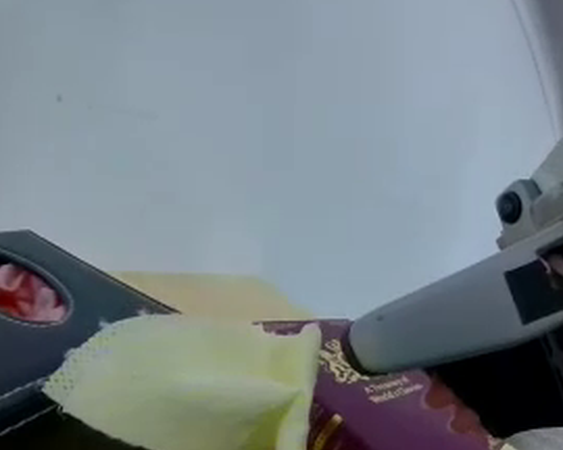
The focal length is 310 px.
### Pixel [263, 19] is how far from the camera in millimeters?
515 mm

### Pixel [459, 194] is how far from the camera in millimeters?
1140 mm

### Pixel [17, 334] is how far from the camera in millimeters?
105 mm

### Pixel [284, 107] is how far from the camera in millimeters?
578 mm

### Pixel [217, 215] is how far from the camera in millimeters?
539 mm

### Pixel [478, 244] is how far from the camera in millimeters?
1439 mm

### How far away does pixel [190, 40] sit from the point where this was shot in millimeters?
451 mm

